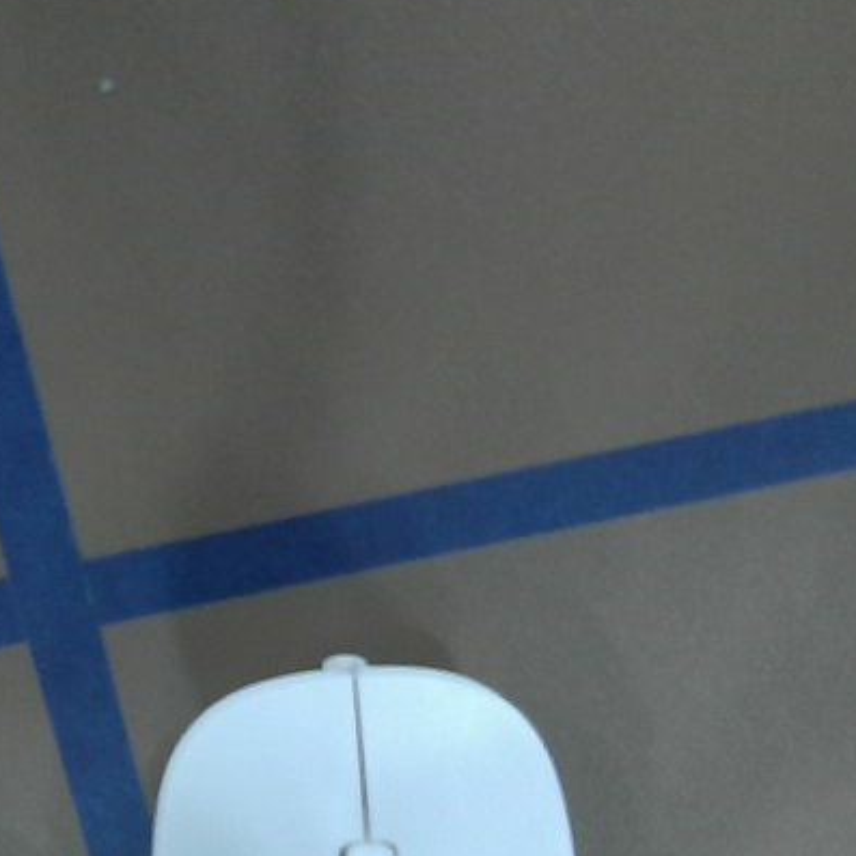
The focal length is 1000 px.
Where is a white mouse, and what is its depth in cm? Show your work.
Location: (354, 829)
Edge pixels: (156, 829), (568, 829)
Size in the image = 568 - 156 = 412 px
Real size ~ 5.0 cm
Distance from the camera = focal length * real size / size in the image = 1000 * 5.0 / 412 = 12.1 cm
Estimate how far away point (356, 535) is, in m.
0.141
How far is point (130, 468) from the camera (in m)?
0.136
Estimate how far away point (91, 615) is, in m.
0.140
